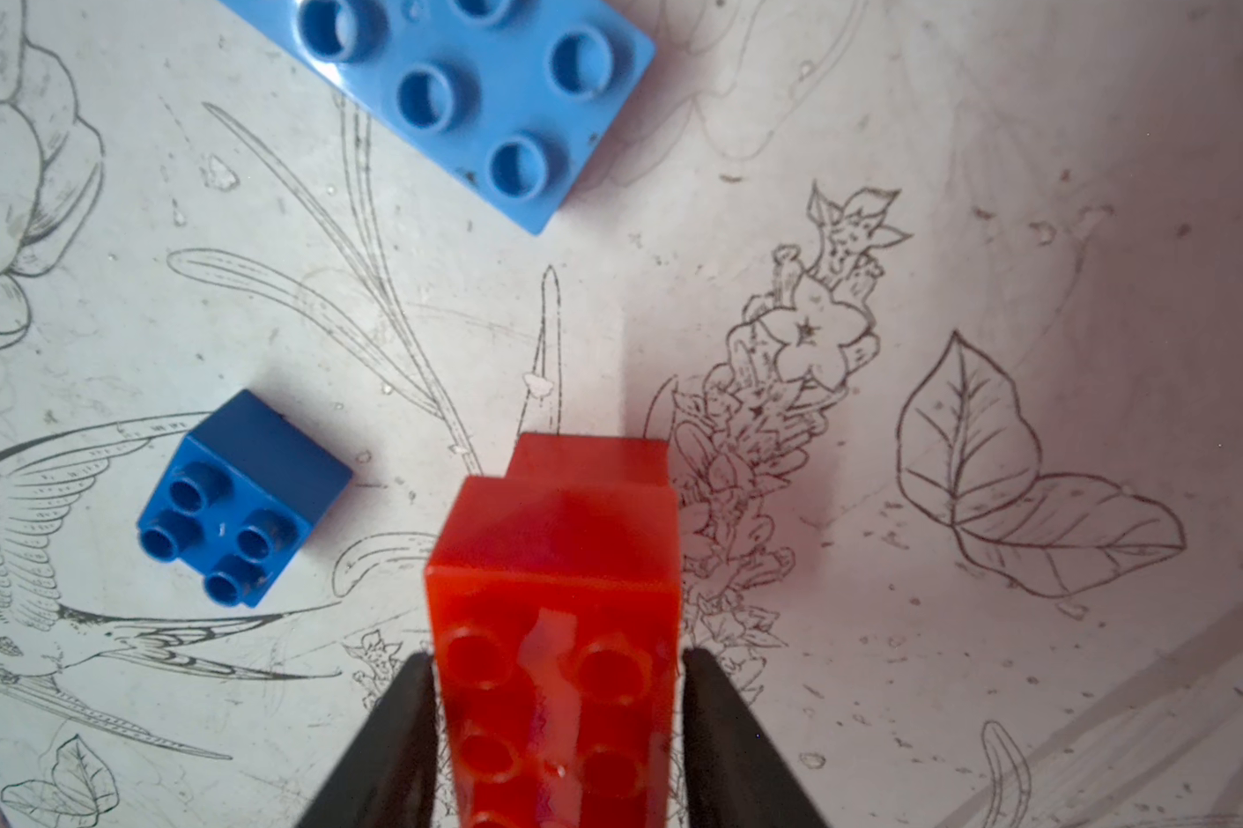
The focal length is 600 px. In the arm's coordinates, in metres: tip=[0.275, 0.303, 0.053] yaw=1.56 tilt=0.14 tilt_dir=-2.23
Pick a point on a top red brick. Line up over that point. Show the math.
Top red brick: pixel (554, 654)
Going straight down, the gripper lands at: (560, 689)
Offset right in the image ≈ 0.001 m
Offset up in the image ≈ 0.020 m
Image right, in the arm's axes = (cos(yaw), sin(yaw)) = (cos(1.56), sin(1.56)) = (0.011, 1.000)
Image up, in the arm's axes = (-sin(yaw), cos(yaw)) = (-1.000, 0.011)
Move = offset right × image right + offset up × image up = 0.001 × (0.011, 1.000) + 0.020 × (-1.000, 0.011) = (-0.020, 0.001) m
Goal = tip + move = (0.275, 0.303) + (-0.020, 0.001) = (0.255, 0.304) m
Distance to move = √((-0.020)² + 0.001²) = 0.02002 m
Lined up to begin with (within 0.02 m)? 0.02002 ≥ 0.02, so no
